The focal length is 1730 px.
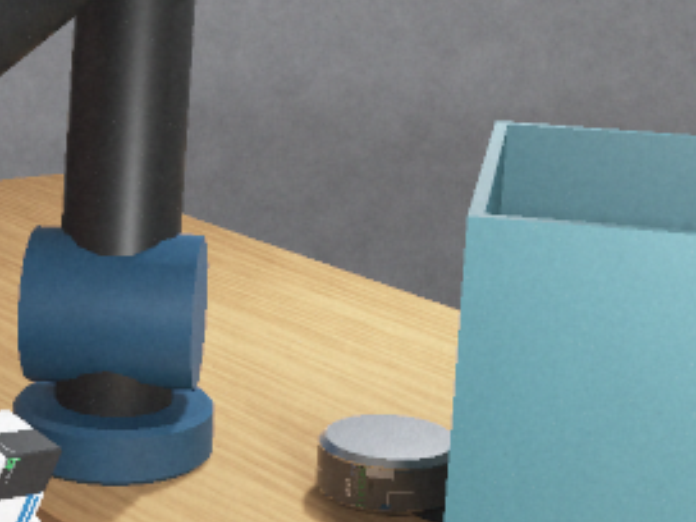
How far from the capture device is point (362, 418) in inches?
41.21

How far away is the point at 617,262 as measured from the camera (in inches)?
29.64

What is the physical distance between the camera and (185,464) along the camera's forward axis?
1027mm

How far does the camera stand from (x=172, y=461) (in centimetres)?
101.9
